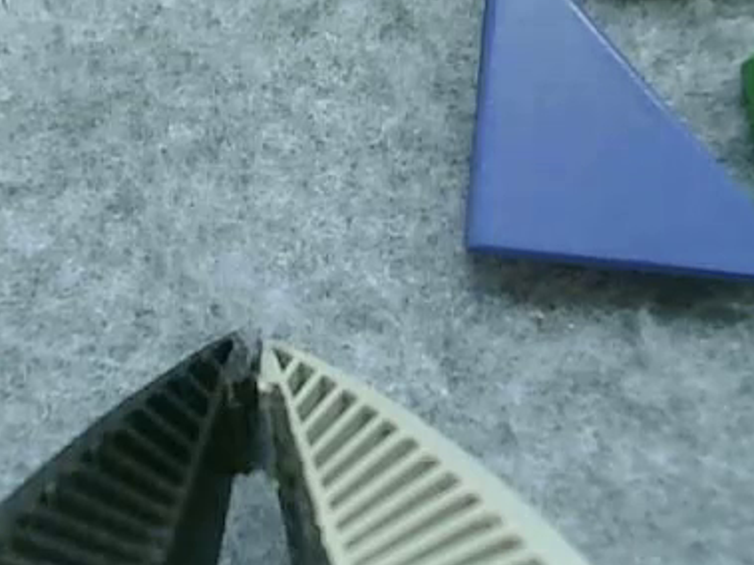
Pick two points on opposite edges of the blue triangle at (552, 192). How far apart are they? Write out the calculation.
Actual size ≈ 3.1 cm
Endpoints: (485, 252), (658, 99)
Size in the image = √((658 - 485)² + (252 - 99)²) = 231 px
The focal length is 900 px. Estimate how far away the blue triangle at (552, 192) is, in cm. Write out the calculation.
Depth = focal length × actual size / size in the image = 900 × 3.1 / 231 = 12.1 cm
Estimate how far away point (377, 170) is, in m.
0.13
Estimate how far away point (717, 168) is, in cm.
12.1
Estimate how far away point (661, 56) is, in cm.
13.2
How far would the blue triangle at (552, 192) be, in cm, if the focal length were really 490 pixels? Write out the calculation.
Depth = focal length × actual size / size in the image = 490 × 3.1 / 231 = 6.6 cm
